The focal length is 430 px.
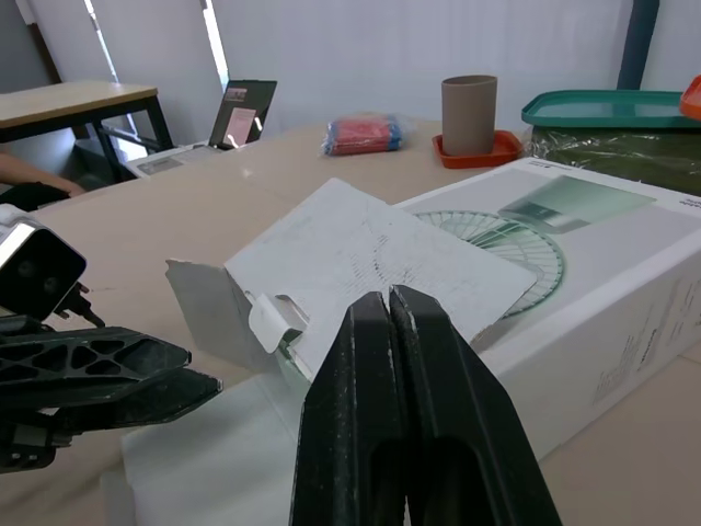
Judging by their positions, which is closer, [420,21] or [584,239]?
[584,239]

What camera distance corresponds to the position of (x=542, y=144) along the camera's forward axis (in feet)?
1.518

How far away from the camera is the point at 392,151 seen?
2.111 feet

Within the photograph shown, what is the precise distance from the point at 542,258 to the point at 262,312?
133 millimetres

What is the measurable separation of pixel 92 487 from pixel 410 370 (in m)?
0.230

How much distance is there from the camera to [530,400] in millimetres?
167

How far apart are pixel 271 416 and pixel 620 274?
194mm

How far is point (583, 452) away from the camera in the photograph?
0.676 feet

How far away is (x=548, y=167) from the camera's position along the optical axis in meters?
0.306

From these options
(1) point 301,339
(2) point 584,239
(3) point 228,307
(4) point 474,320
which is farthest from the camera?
(3) point 228,307

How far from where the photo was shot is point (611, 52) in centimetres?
65.4

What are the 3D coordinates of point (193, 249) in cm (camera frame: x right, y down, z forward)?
(-16.2, -1.7, 43.6)

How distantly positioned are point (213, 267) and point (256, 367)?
0.074 metres

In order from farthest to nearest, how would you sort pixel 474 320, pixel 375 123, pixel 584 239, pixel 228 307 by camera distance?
pixel 375 123
pixel 228 307
pixel 584 239
pixel 474 320

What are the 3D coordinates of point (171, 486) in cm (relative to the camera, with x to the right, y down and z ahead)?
(-9.2, 11.1, 21.6)

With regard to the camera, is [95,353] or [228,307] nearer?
[95,353]

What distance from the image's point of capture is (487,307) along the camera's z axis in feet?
0.469

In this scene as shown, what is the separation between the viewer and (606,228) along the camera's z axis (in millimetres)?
223

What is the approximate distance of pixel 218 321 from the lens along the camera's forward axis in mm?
273

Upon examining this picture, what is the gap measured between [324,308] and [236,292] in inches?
3.31

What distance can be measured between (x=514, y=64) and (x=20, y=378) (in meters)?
0.835

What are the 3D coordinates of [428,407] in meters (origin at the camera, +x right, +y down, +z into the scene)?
(0.011, 0.020, 0.060)

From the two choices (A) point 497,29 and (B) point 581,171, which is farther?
(A) point 497,29
